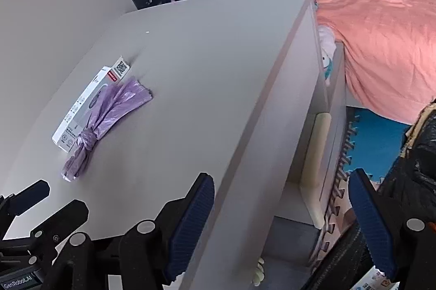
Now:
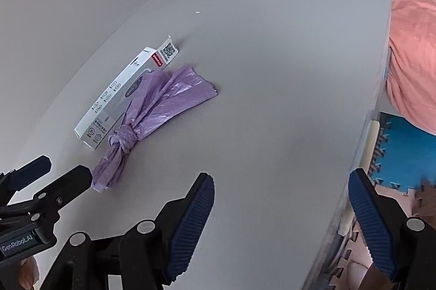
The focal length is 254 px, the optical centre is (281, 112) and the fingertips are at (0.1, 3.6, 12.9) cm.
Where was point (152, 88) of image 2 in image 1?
[107, 98]
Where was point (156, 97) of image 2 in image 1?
[110, 105]
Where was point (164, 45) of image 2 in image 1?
[117, 63]
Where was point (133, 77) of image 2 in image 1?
[94, 92]
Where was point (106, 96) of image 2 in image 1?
[74, 108]
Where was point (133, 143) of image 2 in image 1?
[94, 142]
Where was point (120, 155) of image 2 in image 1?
[84, 152]
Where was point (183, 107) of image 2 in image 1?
[126, 110]
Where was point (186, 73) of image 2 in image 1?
[132, 83]
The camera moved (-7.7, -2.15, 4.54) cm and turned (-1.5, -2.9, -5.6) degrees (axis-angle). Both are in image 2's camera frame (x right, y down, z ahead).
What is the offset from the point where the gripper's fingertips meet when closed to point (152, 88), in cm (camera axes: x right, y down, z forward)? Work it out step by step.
Same point in image 1: (107, 98)
Lens distortion: too large to triangulate
Depth by eye ≈ 24.3 cm
Right of the camera ≈ -13.6 cm
Down from the camera ≈ -2.5 cm
Offset = (right, down, depth) − fingertips = (-13.6, -2.5, 24.3) − (0.1, 3.6, 12.9) = (-13.7, -6.1, 11.4) cm
Would closing now pinch that exact spot? no
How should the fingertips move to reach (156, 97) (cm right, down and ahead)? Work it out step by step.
Same point in image 1: (110, 105)
Lens distortion: too large to triangulate
Depth by eye ≈ 23.9 cm
Right of the camera ≈ -12.9 cm
Down from the camera ≈ -1.5 cm
Offset = (right, down, depth) − fingertips = (-12.9, -1.5, 23.9) − (0.1, 3.6, 12.9) = (-13.0, -5.1, 11.0) cm
Would closing now pinch that exact spot? no
